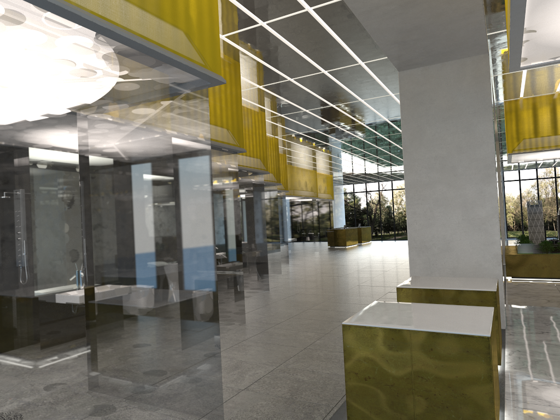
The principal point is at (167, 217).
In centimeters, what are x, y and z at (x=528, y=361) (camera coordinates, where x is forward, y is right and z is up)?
(699, 541, -216)

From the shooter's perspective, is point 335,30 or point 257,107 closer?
point 335,30

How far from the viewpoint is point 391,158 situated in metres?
28.7

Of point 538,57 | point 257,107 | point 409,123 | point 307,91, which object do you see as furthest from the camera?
point 257,107

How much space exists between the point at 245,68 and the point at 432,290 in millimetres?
6439

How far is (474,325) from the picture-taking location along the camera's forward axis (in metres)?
4.51

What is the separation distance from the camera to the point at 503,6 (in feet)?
27.2

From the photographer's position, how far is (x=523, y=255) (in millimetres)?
15346

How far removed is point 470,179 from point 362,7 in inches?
181

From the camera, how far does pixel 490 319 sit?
4.74 meters

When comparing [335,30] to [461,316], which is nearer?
[461,316]

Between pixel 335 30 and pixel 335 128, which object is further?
pixel 335 128

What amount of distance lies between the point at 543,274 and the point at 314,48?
38.4 ft

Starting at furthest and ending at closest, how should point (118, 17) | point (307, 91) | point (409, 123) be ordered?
1. point (307, 91)
2. point (409, 123)
3. point (118, 17)

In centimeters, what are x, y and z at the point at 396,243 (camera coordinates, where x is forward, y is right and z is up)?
(4123, 2027, -229)

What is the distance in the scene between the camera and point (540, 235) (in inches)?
661

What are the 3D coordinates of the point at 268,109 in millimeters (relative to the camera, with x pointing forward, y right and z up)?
(15209, 3325, 3520)

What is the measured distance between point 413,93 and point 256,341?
6.19 m

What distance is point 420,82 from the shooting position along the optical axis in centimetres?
981

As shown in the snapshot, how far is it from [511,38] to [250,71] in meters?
6.59

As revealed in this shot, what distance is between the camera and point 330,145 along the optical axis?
75.1ft

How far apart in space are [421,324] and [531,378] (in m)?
3.04

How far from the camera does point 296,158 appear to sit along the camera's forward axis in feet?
89.0
